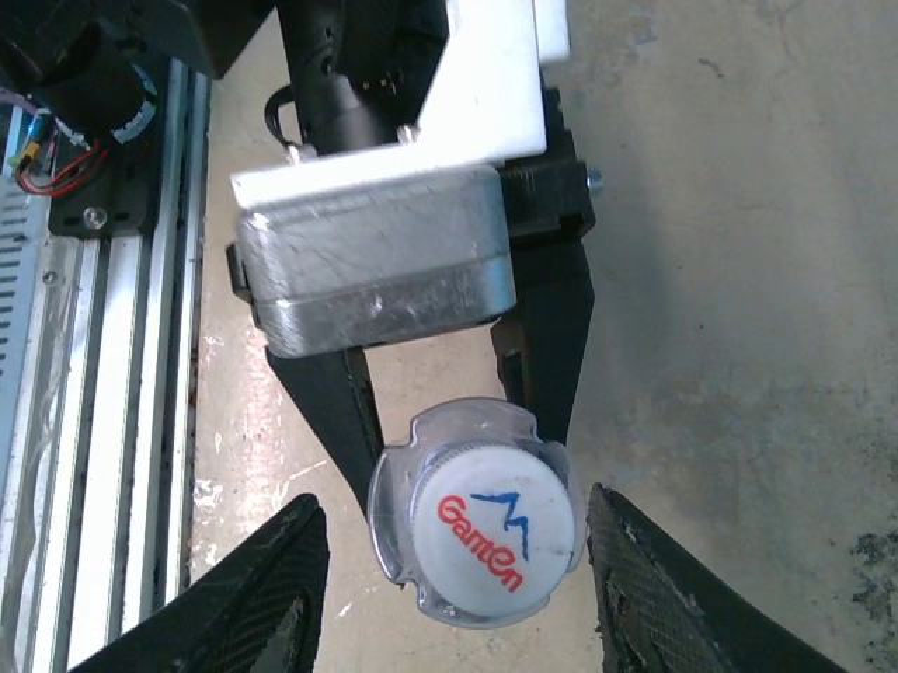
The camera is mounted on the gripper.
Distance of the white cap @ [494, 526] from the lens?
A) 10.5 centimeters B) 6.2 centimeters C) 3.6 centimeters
A)
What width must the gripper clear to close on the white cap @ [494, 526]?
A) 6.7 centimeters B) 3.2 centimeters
B)
